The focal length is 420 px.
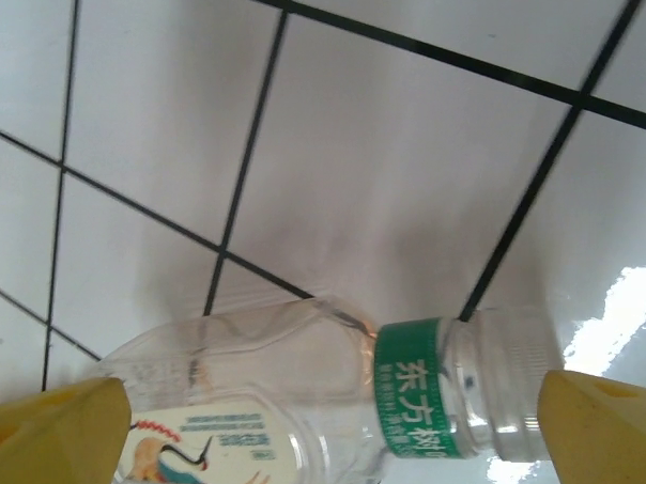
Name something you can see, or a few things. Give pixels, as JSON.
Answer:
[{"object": "green neck band", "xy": [413, 391]}]

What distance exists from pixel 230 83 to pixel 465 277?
11.3cm

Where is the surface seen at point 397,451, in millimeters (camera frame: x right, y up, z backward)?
(20, -56, -112)

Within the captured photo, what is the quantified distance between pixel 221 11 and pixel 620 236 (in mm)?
156

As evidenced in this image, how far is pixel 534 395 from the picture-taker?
10.7 centimetres

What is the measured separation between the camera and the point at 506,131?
0.130 meters

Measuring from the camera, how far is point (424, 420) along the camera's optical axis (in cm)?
10.6

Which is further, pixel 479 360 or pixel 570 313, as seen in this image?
pixel 570 313

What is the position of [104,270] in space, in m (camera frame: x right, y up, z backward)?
(-0.112, -0.015, -0.216)

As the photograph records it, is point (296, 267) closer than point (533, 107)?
No

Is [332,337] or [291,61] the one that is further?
[332,337]

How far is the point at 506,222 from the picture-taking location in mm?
136

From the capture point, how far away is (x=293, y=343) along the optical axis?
174 mm

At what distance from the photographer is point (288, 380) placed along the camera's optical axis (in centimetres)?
15.4

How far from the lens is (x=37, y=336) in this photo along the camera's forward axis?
25.2 centimetres

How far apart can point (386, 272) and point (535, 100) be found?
0.242ft

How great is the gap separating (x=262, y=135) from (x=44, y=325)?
188 mm

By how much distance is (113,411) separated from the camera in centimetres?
8.8
